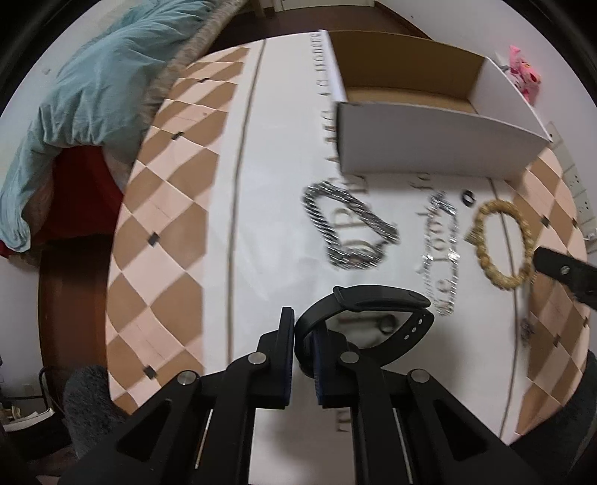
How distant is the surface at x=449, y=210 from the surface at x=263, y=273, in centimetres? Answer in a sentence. In the real scene, the surface at x=263, y=273 and the surface at x=449, y=210 are separated by 14.6 cm, point to point.
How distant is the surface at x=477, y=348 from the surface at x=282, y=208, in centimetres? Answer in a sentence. In the real scene, the surface at x=282, y=208 and the surface at x=477, y=348 are separated by 17.9 cm, point to point.
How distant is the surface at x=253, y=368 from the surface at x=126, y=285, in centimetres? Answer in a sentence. In the real scene, the surface at x=126, y=285 and the surface at x=253, y=368 are separated by 18.0 cm, point to point.
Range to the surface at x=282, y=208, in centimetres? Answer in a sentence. Looking through the camera, the surface at x=282, y=208 is about 16.3 cm away.
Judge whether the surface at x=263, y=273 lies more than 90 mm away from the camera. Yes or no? yes
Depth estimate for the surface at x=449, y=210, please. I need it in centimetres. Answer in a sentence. The surface at x=449, y=210 is at a depth of 14.5 cm.
